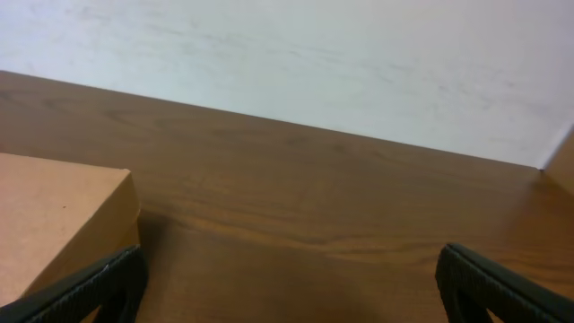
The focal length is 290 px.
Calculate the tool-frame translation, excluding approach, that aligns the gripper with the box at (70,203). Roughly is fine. left 14 centimetres, down 4 centimetres
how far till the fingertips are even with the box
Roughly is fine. 9 centimetres
